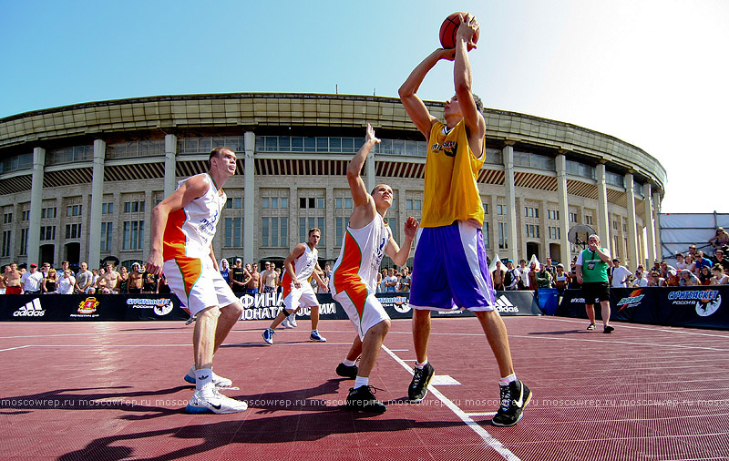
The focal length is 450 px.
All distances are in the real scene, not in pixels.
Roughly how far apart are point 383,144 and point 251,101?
12.4 meters

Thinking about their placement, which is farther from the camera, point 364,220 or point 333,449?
point 364,220

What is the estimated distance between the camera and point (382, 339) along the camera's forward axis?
3.67m

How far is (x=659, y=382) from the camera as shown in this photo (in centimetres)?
422

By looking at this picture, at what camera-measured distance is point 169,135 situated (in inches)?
1575

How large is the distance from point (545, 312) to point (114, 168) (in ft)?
132

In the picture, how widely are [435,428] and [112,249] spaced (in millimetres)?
45638

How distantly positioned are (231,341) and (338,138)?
34428mm

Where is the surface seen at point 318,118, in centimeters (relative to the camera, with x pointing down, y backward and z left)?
(-1002, -4028, 413)

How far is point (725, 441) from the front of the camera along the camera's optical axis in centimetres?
254

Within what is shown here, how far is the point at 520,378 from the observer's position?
4594mm

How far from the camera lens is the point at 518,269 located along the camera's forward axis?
2084 centimetres

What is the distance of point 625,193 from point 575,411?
188 ft

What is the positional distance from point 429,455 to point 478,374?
2575 millimetres

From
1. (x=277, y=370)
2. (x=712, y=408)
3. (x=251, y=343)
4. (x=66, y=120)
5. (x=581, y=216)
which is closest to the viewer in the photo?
(x=712, y=408)

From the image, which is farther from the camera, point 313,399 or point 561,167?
point 561,167

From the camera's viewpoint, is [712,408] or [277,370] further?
[277,370]

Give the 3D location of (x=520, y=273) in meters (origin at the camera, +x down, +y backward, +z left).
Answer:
(1.92, -19.89, -6.93)

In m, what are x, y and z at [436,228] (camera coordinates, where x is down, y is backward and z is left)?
(-0.02, -3.53, -0.57)

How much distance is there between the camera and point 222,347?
7.61 metres

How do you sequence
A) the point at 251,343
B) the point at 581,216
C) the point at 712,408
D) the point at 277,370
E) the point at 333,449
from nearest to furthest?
1. the point at 333,449
2. the point at 712,408
3. the point at 277,370
4. the point at 251,343
5. the point at 581,216

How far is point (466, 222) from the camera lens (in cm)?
340

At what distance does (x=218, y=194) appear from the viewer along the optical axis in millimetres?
4188
